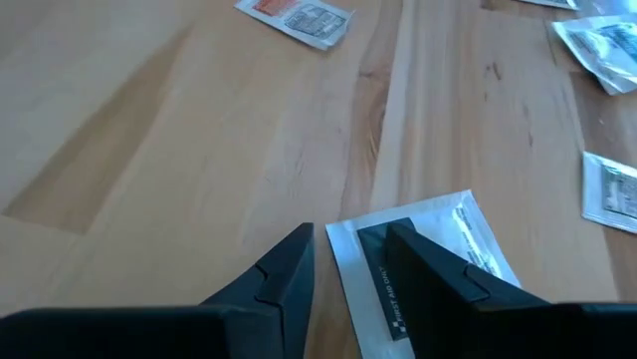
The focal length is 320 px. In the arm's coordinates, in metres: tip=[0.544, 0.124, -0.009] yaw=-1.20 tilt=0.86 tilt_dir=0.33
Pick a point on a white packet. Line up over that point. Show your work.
White packet: at (609, 185)
Spot straight below the gripper: (356, 235)
Offset right in the picture ≈ 0.089 m
Offset up in the picture ≈ 0.017 m
Picture right, in the arm's axes = (cos(yaw), sin(yaw)) = (cos(-1.20), sin(-1.20)) = (0.362, -0.932)
Picture up, in the arm's axes = (-sin(yaw), cos(yaw)) = (0.932, 0.362)
Move = offset right × picture right + offset up × picture up = 0.089 × (0.362, -0.932) + 0.017 × (0.932, 0.362) = (0.048, -0.077) m
Target = tip + move = (0.544, 0.124) + (0.048, -0.077) = (0.592, 0.047) m
Length of the move = √(0.048² + (-0.077)²) = 0.091 m
Already lined up (within 0.02 m)? 0.091 ≥ 0.02, so no
